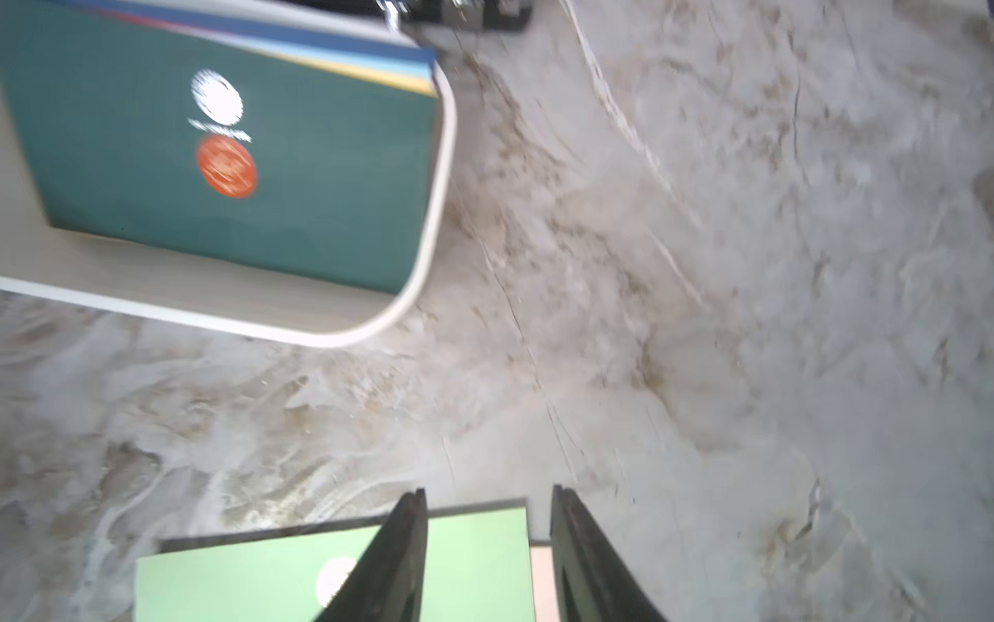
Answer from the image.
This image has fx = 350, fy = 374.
**Question:** What's the forward offset of the green envelope at pixel (322, 214) from the fingertips along the tool axis?
a. 5.4 inches
b. 2.7 inches
**Answer:** a

**Question:** Does the end effector have to travel left to line up with the green envelope at pixel (322, 214)?
a. Yes
b. No
**Answer:** a

**Question:** In the gripper's frame of reference, is the green envelope at pixel (322, 214) up or down from the jaws' axis, and how much?
a. 1.7 inches up
b. 1.7 inches down
**Answer:** a

